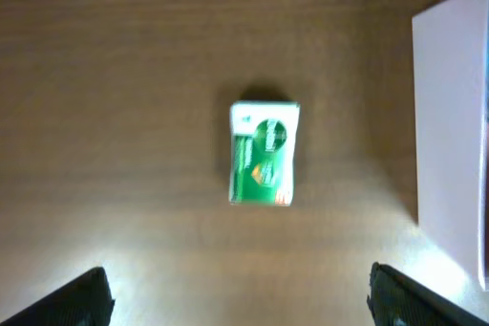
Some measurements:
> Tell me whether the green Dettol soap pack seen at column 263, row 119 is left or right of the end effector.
Going by the photo, right.
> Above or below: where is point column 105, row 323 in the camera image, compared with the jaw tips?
In the camera image, point column 105, row 323 is below the jaw tips.
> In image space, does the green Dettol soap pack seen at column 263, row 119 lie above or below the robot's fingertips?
In the image, the green Dettol soap pack seen at column 263, row 119 is above the robot's fingertips.
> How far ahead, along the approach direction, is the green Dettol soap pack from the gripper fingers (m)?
The green Dettol soap pack is 0.181 m ahead.
